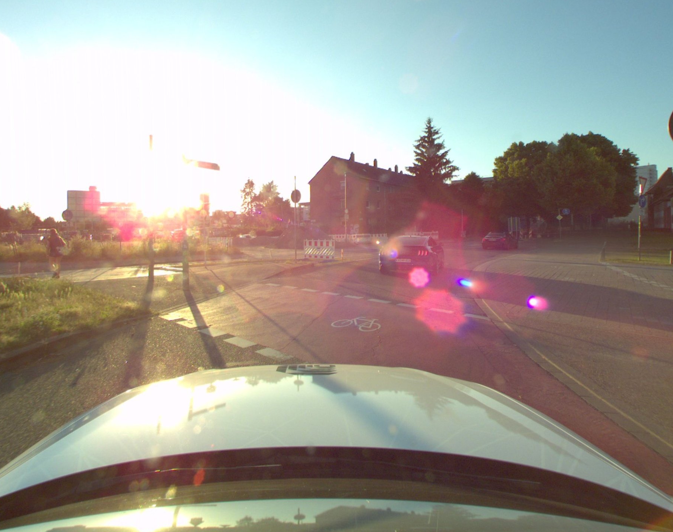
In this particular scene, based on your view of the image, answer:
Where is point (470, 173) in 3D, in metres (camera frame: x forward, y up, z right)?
(76.76, 19.15, 27.53)

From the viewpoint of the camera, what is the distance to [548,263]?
16976 mm

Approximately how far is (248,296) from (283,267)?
5.14 m

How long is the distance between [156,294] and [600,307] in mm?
9590

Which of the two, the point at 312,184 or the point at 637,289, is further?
the point at 312,184

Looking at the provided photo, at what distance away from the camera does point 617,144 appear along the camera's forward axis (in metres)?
61.2

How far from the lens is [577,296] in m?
8.90

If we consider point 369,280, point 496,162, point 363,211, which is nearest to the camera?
point 369,280

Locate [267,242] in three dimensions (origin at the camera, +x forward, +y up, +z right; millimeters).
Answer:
(46665, 3084, -9182)

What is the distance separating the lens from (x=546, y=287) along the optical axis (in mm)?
10202

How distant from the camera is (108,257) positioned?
747 inches

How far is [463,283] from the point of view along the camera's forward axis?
443 inches

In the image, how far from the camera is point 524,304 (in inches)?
317

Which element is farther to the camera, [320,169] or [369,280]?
[320,169]

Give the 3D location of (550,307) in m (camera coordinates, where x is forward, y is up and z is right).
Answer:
(7.65, -0.76, 4.13)

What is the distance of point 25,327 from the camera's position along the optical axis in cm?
483

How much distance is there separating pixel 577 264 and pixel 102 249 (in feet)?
76.8

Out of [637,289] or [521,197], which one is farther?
[521,197]

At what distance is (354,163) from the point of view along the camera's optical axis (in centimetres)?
5894

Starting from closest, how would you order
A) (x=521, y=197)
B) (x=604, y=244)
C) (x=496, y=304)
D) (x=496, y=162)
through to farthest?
(x=496, y=304) < (x=604, y=244) < (x=521, y=197) < (x=496, y=162)

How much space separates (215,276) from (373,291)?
19.2ft

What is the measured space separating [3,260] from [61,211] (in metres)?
4.44

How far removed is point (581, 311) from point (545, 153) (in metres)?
71.4
